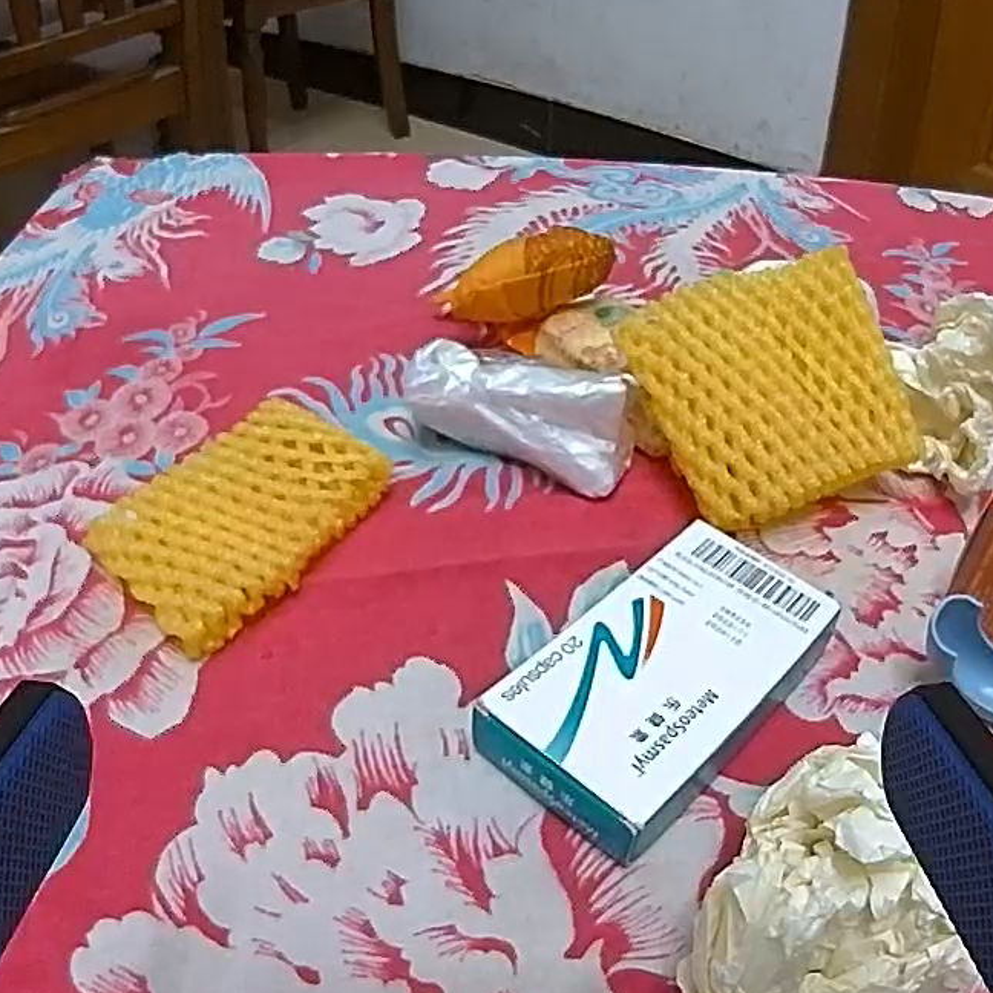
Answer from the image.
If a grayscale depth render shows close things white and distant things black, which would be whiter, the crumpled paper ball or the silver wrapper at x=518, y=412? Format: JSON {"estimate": "the crumpled paper ball"}
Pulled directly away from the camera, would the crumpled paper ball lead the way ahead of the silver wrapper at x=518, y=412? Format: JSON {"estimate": "no"}
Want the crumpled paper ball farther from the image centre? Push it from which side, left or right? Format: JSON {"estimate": "left"}
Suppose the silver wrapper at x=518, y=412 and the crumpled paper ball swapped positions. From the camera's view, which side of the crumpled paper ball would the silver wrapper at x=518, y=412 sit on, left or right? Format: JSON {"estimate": "right"}
